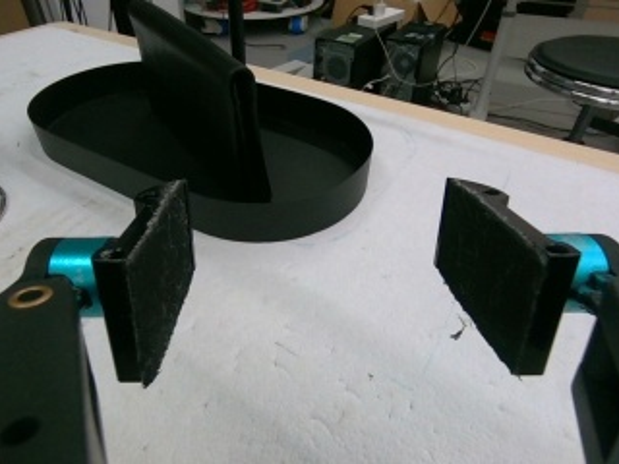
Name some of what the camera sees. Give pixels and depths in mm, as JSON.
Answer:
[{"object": "upright divider", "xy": [206, 107], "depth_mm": 258}, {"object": "matte black oval tray", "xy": [337, 194], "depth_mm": 255}]

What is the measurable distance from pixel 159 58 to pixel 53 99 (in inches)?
5.06

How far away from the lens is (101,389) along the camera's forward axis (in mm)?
179

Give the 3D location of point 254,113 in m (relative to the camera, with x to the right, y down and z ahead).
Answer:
(-0.031, -0.066, 0.233)

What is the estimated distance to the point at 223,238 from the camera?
0.840 feet

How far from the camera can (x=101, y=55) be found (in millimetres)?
511

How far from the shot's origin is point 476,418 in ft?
0.586

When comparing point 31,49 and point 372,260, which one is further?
point 31,49

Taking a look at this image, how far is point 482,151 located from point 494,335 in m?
0.290

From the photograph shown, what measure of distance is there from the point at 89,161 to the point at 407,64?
61.03 inches

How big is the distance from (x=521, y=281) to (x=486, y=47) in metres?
2.810

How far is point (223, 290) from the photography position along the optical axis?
22.5cm

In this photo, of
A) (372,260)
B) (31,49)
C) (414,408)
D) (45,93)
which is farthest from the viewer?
(31,49)

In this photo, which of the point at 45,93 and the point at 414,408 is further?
the point at 45,93

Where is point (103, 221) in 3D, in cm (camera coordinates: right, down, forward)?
(-13.4, -0.7, 26.5)

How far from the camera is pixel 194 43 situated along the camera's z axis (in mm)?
247

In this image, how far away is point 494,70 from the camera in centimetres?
161.7

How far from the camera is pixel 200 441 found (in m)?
0.165
